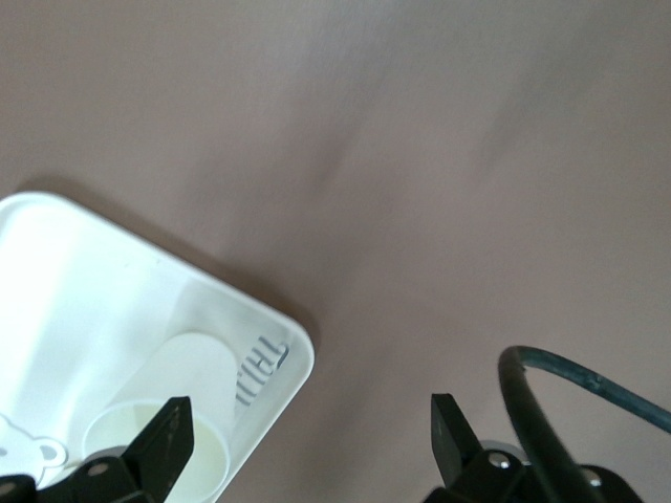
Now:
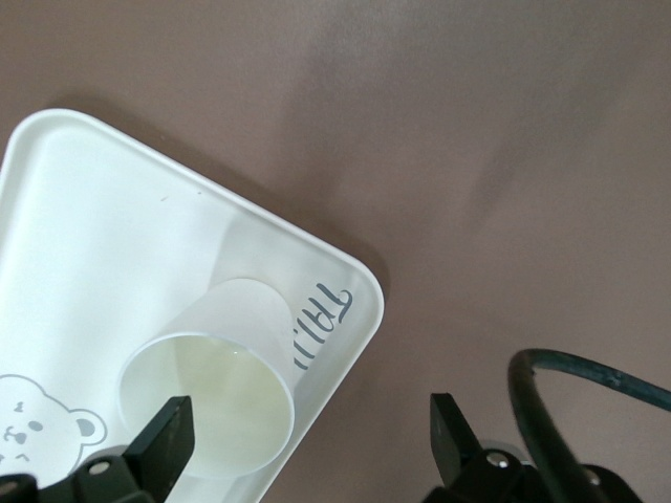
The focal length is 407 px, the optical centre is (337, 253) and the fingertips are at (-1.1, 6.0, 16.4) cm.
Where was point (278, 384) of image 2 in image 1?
[214, 435]
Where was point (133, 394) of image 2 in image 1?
[96, 444]
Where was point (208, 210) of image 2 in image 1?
[164, 276]
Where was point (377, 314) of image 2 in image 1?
[309, 363]
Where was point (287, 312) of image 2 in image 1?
[232, 362]
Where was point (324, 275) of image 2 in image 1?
[265, 330]
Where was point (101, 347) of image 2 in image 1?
[65, 385]
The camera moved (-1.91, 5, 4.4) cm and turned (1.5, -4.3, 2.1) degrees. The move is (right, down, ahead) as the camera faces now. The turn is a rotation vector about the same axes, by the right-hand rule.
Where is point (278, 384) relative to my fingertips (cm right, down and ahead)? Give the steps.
In image 1: (214, 435)
Lens distortion: small
Without the rotation = (214, 435) rotated by (-1.5, 4.3, -2.1) degrees = (252, 448)
Shift in y = 448 - 384 = 64 px
Pixels from centre = 448 - 253 = 195 px
Depth = (focal length · move down - pixels from centre · move ahead) / shift = (407 · 5 - 195 · 4.4) / 64 = (2035 - 858) / 64 = 1177 / 64 = 18.4 cm
Right of the camera = (x - centre x) · depth / focal length = (278 - 337) · 18.4 / 407 = -2.7 cm
Down from the camera = (y - centre y) · depth / focal length = (384 - 253) · 18.4 / 407 = 5.9 cm
Offset = (right, down, depth) - fingertips = (-2.7, 5.9, 18.4) - (-1.1, 6.0, 16.4) = (-1.6, -0.1, 2.0) cm
Between the fingers? no
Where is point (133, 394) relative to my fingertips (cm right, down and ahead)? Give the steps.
In image 1: (96, 444)
Lens distortion: small
Without the rotation = (96, 444) rotated by (-1.5, 4.3, -2.1) degrees = (140, 457)
Shift in y = 457 - 394 = 63 px
Pixels from centre = 457 - 253 = 204 px
Depth = (focal length · move down - pixels from centre · move ahead) / shift = (407 · 5 - 204 · 4.4) / 63 = (2035 - 897.6) / 63 = 1137.4 / 63 = 18.1 cm
Right of the camera ≈ -9.2 cm
Down from the camera ≈ 6.4 cm
Offset = (right, down, depth) - fingertips = (-9.2, 6.4, 18.1) - (-1.1, 6.0, 16.4) = (-8.1, 0.4, 1.7) cm
Between the fingers? no
